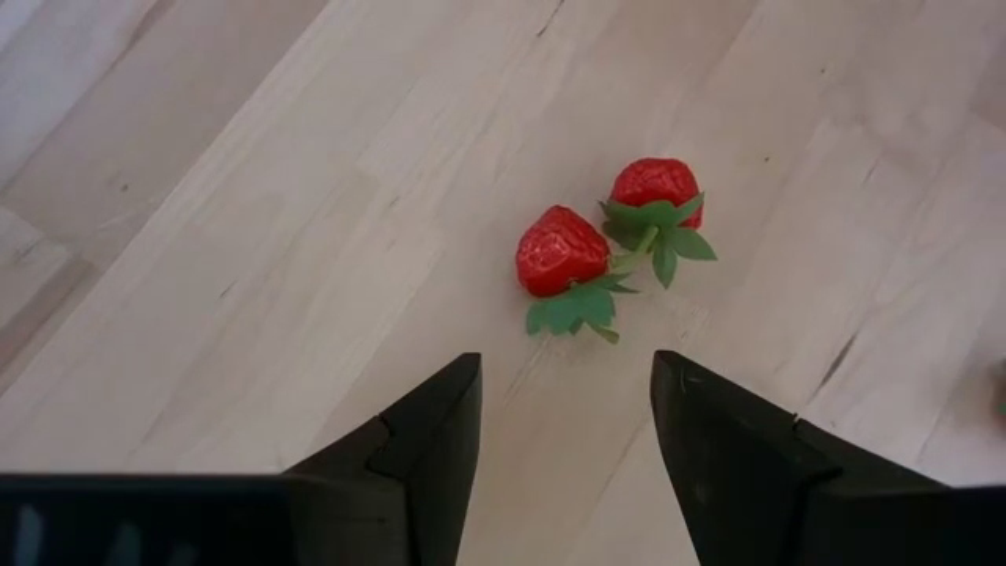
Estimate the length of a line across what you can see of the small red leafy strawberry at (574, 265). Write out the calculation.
Real size ~ 3.8 cm
Opposite edges: (568, 333), (579, 217)
Size in the image = sqrt((579 - 568)**2 + (333 - 217)**2) = 117 px
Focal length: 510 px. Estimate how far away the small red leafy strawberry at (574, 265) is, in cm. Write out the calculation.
Depth = focal length * real size / size in the image = 510 * 3.8 / 117 = 16.6 cm
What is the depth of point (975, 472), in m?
0.187
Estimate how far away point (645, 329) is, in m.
0.184
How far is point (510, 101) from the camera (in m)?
0.192
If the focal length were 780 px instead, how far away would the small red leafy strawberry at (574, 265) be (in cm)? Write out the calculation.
Depth = focal length * real size / size in the image = 780 * 3.8 / 117 = 25.3 cm
